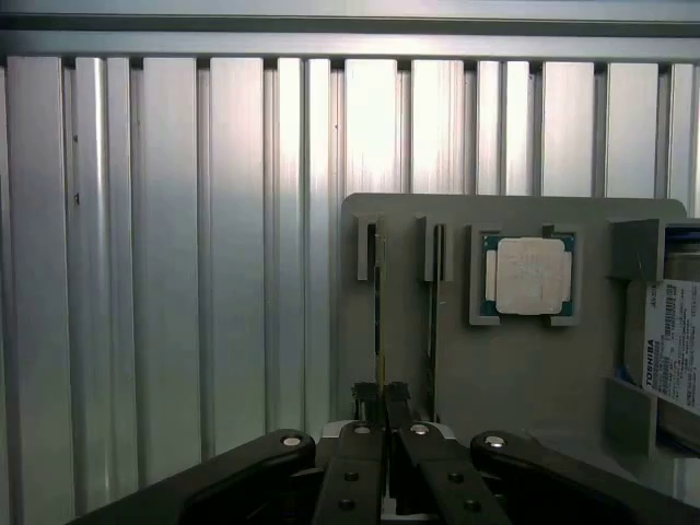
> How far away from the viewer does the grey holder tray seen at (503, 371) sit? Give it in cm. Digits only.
25.5
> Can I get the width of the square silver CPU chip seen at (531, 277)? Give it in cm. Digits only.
3.9
